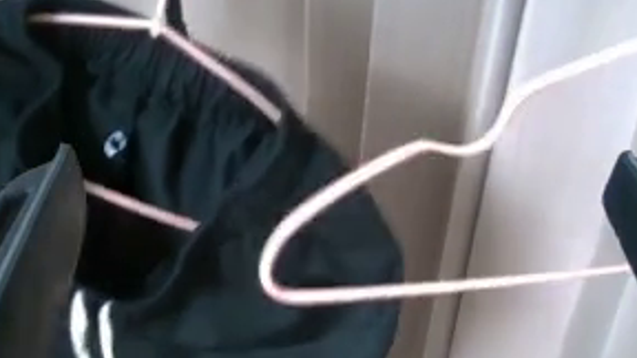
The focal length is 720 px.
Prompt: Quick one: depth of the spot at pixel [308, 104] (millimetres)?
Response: about 1194 mm

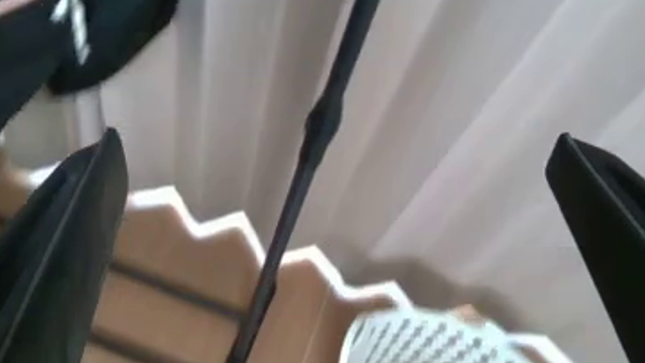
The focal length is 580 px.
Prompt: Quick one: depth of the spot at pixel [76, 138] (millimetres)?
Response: about 1216 mm

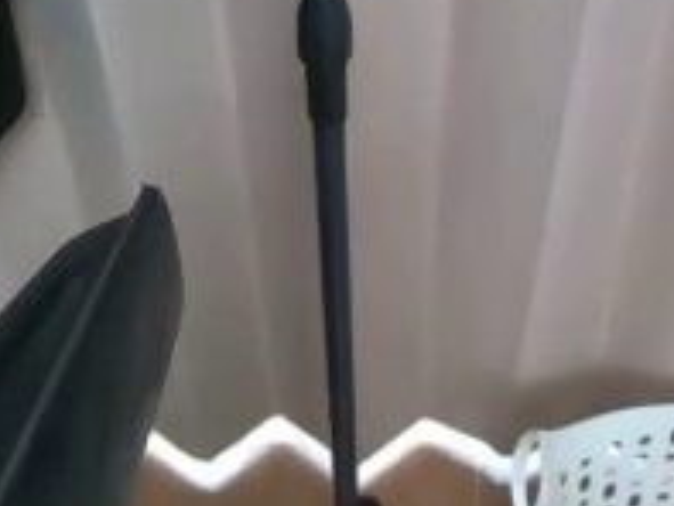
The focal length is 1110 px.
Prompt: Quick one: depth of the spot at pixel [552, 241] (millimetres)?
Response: about 1188 mm

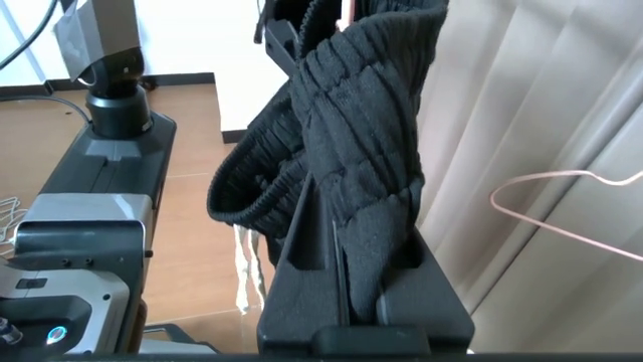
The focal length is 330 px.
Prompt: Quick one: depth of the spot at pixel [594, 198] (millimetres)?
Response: about 688 mm

